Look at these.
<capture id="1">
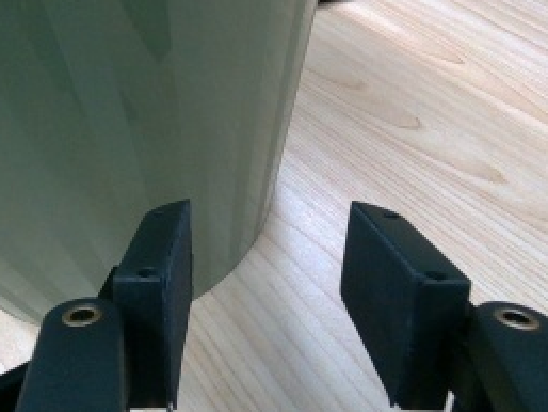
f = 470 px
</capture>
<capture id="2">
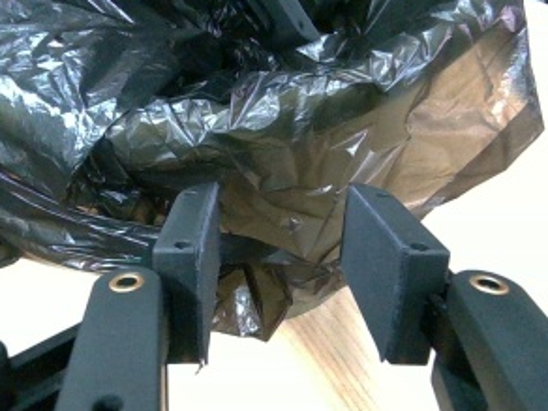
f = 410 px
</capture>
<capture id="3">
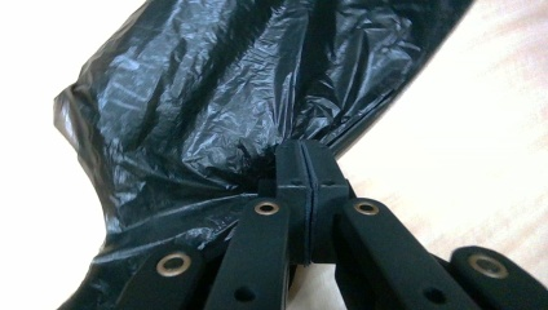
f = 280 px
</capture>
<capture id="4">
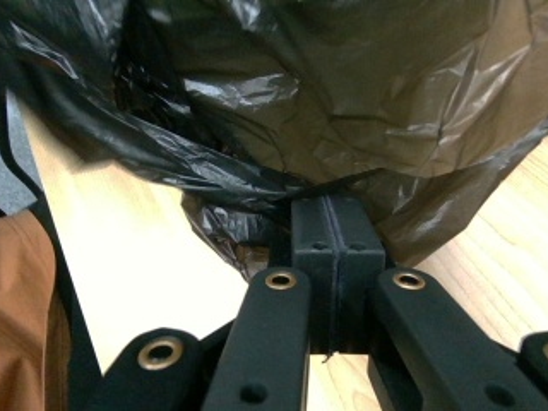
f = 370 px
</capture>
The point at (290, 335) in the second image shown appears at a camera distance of 26.1 centimeters.
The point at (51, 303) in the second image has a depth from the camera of 28.5 centimeters.
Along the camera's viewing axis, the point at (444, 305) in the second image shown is 7.7 centimeters out.
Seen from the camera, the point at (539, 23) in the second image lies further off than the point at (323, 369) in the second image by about 18.3 centimeters.
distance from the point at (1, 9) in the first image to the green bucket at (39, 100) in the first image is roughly 1.6 centimeters
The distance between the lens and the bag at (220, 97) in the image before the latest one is 10.8 centimeters.
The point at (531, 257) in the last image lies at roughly 21.3 centimeters from the camera.
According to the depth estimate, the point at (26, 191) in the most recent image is 116.5 centimeters from the camera.
